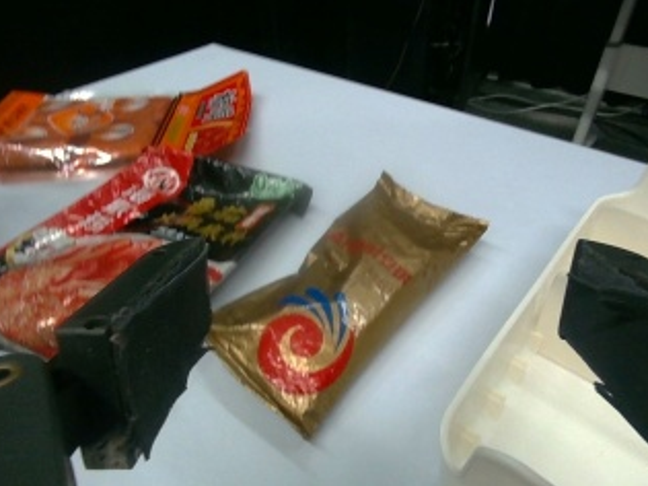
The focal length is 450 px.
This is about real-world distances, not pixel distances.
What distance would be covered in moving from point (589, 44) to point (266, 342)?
7.089ft

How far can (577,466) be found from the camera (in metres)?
0.198

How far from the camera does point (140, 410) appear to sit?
67mm

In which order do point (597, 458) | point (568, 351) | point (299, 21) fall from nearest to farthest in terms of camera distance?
1. point (597, 458)
2. point (568, 351)
3. point (299, 21)

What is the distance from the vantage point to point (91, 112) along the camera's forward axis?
0.465 meters

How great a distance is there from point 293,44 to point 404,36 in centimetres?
39.5

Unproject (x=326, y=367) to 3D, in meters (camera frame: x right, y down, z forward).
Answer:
(0.001, 0.063, 0.225)

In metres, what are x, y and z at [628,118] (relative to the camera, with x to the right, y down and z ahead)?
(1.273, -0.520, 1.809)

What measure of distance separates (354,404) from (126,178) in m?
0.251

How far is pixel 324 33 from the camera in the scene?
1.552 meters

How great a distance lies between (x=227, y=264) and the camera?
0.279 metres

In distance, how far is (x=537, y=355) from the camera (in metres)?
0.241

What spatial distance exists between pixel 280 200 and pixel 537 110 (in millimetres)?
1934

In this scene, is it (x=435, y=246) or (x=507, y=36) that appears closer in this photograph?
(x=435, y=246)

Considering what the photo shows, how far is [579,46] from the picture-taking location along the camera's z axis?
1.859 m

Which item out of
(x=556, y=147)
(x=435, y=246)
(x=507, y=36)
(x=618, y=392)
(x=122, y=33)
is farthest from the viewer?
(x=507, y=36)

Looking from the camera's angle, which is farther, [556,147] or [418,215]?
[556,147]

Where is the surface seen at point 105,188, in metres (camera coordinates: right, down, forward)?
(-0.165, -0.041, 0.344)

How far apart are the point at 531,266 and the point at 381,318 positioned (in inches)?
4.90

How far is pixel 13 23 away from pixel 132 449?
1269 millimetres

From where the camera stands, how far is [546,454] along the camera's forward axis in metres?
0.203

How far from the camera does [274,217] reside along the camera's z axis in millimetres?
321

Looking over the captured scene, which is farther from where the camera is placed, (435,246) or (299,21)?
(299,21)
